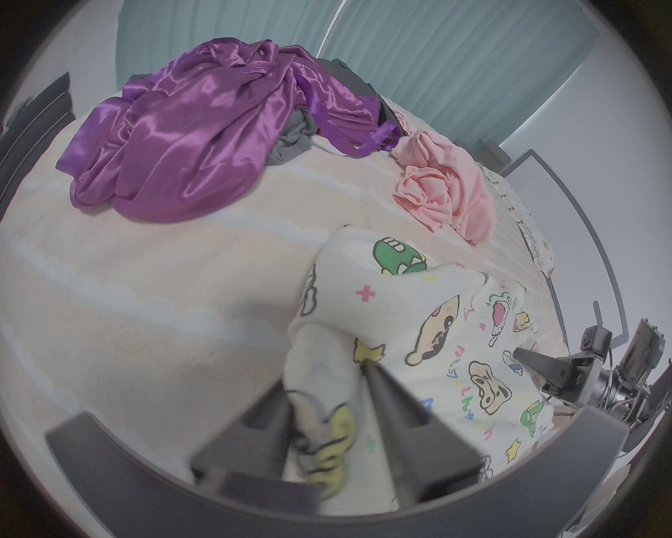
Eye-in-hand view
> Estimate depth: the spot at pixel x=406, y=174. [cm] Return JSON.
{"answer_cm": 24.4}
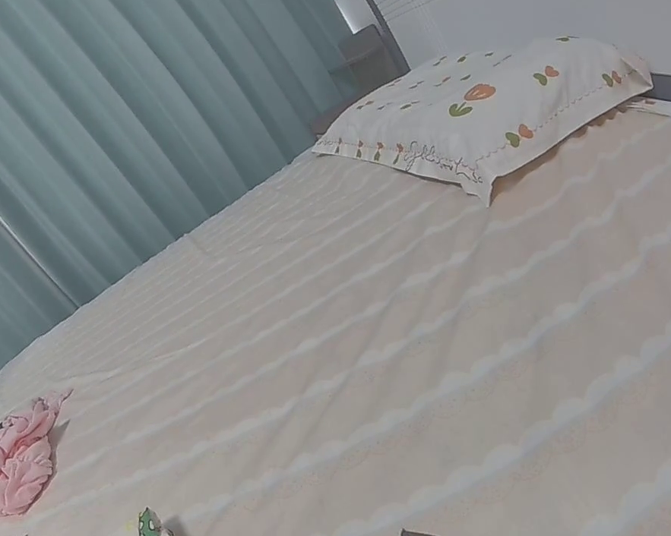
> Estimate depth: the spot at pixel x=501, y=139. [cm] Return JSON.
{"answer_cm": 55.5}
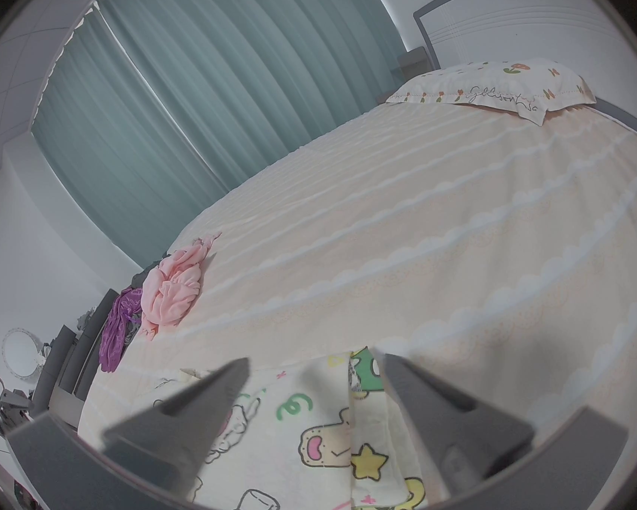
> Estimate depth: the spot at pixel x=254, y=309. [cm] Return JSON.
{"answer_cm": 22.7}
